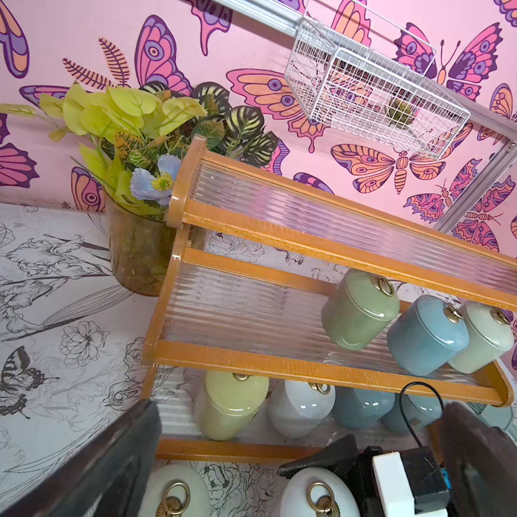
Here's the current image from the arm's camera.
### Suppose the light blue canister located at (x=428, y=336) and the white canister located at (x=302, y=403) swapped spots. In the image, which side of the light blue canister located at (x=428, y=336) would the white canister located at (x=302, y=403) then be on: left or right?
right

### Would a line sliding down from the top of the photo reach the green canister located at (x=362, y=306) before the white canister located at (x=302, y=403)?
yes

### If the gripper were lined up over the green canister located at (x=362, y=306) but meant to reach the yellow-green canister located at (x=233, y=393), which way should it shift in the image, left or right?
left

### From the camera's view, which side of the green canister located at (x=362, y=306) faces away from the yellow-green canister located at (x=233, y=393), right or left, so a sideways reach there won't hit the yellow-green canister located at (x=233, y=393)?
right

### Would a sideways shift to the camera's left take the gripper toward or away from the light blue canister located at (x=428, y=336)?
away from

